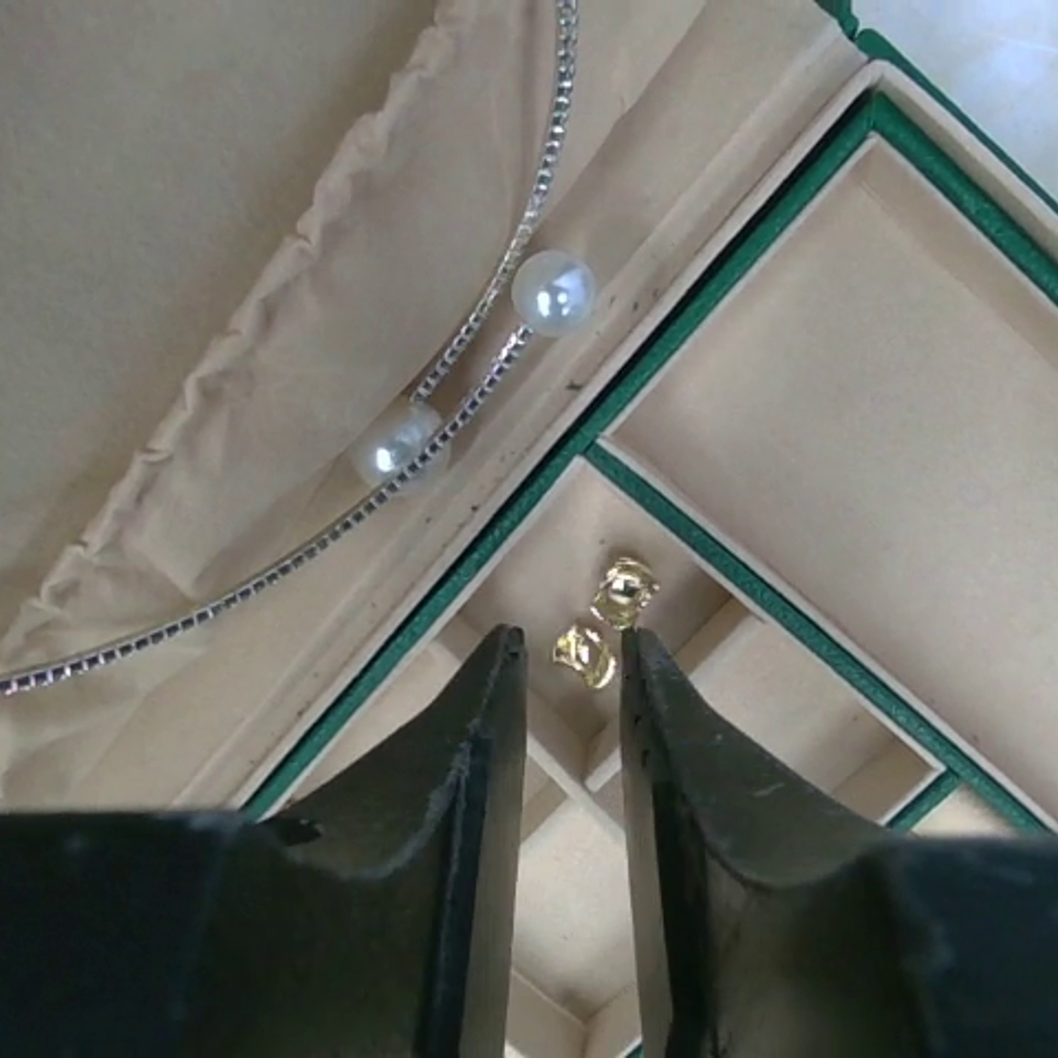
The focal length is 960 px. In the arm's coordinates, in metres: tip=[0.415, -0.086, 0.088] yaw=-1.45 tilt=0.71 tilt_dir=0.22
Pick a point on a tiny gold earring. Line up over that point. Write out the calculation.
Tiny gold earring: at (585, 655)
Where the gripper would land: (584, 610)
Error right in the picture ≈ 0.001 m
Error up in the picture ≈ -0.009 m
Picture right, in the arm's axes = (cos(yaw), sin(yaw)) = (cos(-1.45), sin(-1.45)) = (0.121, -0.993)
Picture up, in the arm's axes = (-sin(yaw), cos(yaw)) = (0.993, 0.121)
Move = error right × picture right + error up × picture up = 0.001 × (0.121, -0.993) + (-0.009) × (0.993, 0.121) = (-0.009, -0.002) m
Goal = tip + move = (0.415, -0.086) + (-0.009, -0.002) = (0.406, -0.088) m
Distance to move = √((-0.009)² + (-0.002)²) = 0.009 m
Lined up before the move (within 0.02 m)? 0.009 < 0.02, so yes
